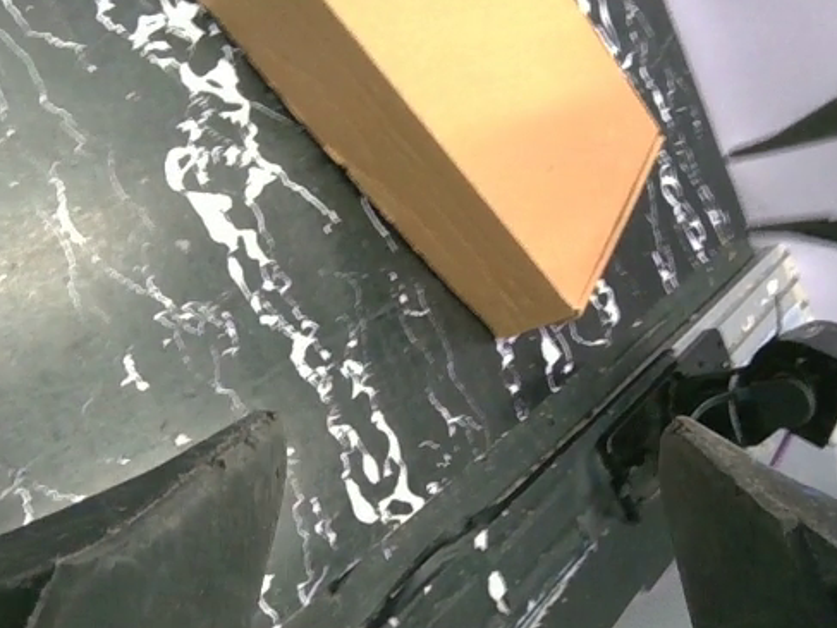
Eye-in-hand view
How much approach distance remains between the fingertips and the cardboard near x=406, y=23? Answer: About 10.8 inches along the axis.
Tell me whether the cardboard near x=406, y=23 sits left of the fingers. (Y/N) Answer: Y.
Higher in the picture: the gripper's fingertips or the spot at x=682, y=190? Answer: The spot at x=682, y=190 is higher in the picture.
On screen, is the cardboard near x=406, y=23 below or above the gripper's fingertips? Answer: In the shot, the cardboard near x=406, y=23 is above the gripper's fingertips.
